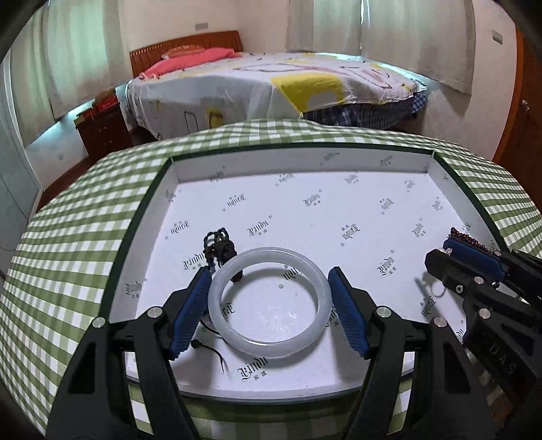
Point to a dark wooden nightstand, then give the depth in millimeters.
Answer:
[102,132], 1266 millimeters

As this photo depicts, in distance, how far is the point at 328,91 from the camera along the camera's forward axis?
41.2cm

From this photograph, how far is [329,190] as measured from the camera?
0.201 m

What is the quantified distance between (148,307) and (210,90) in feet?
1.778

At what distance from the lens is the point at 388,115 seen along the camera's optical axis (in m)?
0.742

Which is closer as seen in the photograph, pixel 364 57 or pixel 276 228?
pixel 276 228

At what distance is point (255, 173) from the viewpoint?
223 millimetres

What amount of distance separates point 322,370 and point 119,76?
7.791 feet

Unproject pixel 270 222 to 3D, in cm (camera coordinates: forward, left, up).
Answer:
(17.7, 0.0, -0.3)

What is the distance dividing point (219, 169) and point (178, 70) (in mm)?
1740

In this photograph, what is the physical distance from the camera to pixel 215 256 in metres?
0.147

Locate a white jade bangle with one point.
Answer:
(269, 345)

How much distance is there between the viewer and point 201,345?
0.108 m

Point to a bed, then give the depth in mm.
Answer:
(271, 85), 338 mm

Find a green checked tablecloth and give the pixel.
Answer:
(85,220)

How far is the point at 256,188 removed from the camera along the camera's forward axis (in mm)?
209

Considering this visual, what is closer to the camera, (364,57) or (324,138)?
(324,138)

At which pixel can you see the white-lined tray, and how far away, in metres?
[305, 162], 0.218 metres

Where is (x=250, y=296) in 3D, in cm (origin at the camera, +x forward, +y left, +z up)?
(13.2, 1.3, -5.2)

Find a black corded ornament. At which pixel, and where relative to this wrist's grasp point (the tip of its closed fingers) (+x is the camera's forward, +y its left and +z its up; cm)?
(219,245), offset (1.8, 3.7, 1.5)

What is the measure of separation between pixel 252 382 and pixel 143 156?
0.329 metres

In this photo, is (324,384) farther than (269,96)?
No

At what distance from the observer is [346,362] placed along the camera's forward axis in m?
0.096
